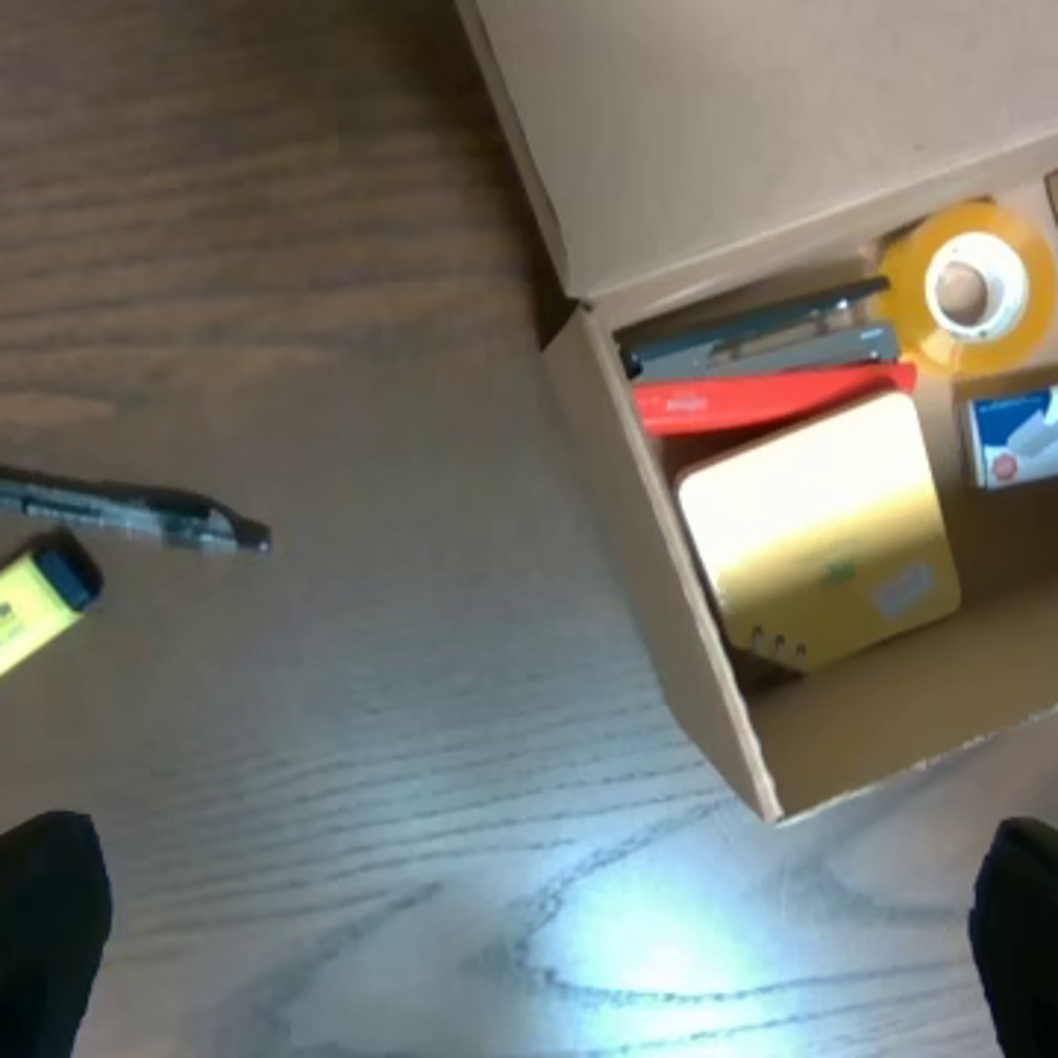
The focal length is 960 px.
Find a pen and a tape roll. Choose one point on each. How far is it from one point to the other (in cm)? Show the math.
Pen: at (177, 515), depth ≈ 30.4 cm
Tape roll: at (974, 263), depth ≈ 31.4 cm
Offset in the image plane ≈ 27.2 cm
Depth offset = 31.4 - 30.4 = 1.0 cm
Distance = sqrt(offset in the image plane^2 + depth offset^2) = sqrt(27.2^2 + 1.0^2) = 27.2 cm
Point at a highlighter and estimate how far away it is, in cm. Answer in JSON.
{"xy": [27, 603], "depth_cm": 29.5}
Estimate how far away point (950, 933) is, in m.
0.348
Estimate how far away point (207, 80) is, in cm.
30.3
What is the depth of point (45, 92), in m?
0.299
